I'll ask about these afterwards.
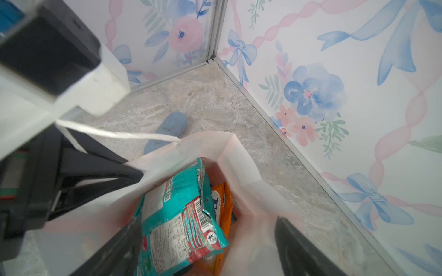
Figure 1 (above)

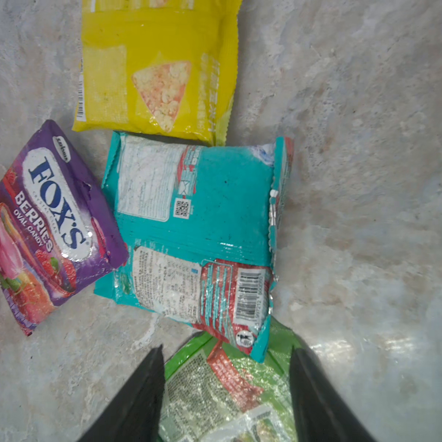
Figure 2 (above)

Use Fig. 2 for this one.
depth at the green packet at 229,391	182 mm.
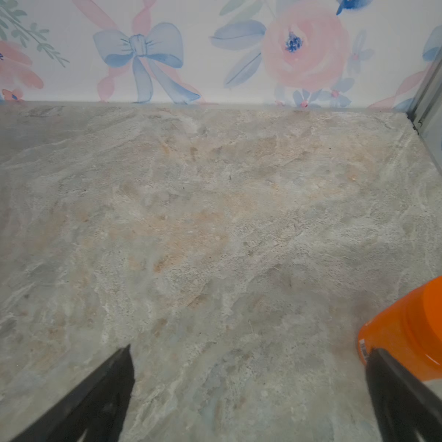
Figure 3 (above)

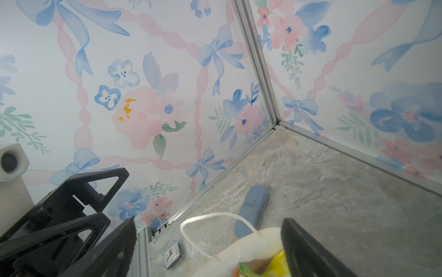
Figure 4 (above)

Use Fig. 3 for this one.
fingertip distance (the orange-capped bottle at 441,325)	124 mm.
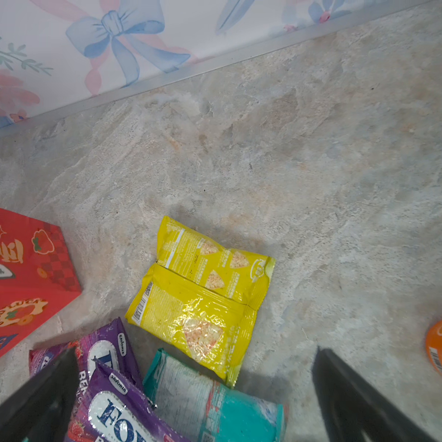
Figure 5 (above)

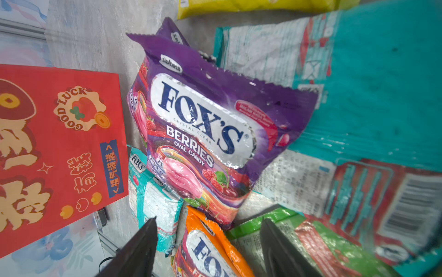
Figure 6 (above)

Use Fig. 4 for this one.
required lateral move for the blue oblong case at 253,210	Right.
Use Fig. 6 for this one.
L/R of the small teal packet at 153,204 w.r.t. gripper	Left.
